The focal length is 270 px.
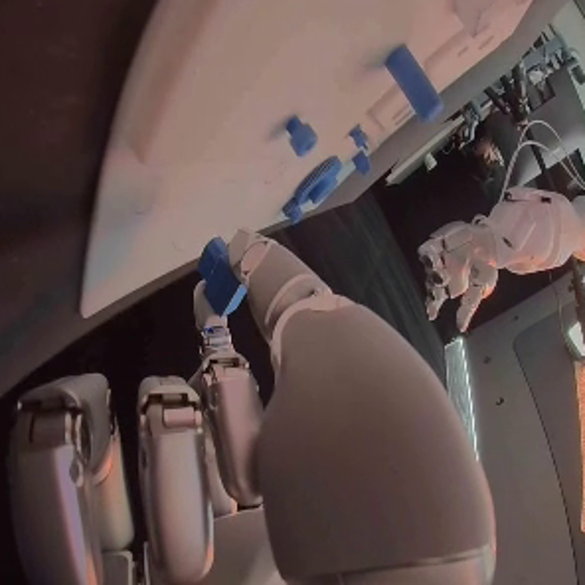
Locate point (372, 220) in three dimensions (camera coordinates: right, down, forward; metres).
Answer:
(0.682, -0.507, 2.236)

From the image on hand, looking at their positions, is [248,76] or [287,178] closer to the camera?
[248,76]

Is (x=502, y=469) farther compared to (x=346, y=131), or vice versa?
(x=502, y=469)

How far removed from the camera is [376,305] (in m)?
1.42

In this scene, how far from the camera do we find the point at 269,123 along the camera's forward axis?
119mm

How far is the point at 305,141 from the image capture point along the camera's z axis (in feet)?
0.41

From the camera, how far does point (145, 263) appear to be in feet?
0.54

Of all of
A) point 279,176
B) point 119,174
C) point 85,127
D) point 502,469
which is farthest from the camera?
point 502,469

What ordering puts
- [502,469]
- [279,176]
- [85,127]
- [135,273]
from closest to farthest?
1. [85,127]
2. [135,273]
3. [279,176]
4. [502,469]

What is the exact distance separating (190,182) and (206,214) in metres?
0.05

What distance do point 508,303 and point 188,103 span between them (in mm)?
3515

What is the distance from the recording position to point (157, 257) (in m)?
0.17

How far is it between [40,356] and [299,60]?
20.6cm

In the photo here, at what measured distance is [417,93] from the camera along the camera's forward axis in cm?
12.9

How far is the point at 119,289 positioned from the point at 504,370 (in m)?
2.78

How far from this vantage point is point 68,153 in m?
0.07

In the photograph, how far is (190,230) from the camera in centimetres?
18.1

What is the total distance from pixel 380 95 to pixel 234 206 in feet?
0.49

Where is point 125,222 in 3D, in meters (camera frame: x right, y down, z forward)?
(-0.080, -0.030, 0.115)

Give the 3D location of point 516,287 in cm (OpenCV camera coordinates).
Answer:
(250.5, -15.5, 241.2)

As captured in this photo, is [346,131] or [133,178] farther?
[346,131]

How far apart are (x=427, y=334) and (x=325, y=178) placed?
8.074ft

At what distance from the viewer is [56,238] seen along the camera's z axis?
87 millimetres
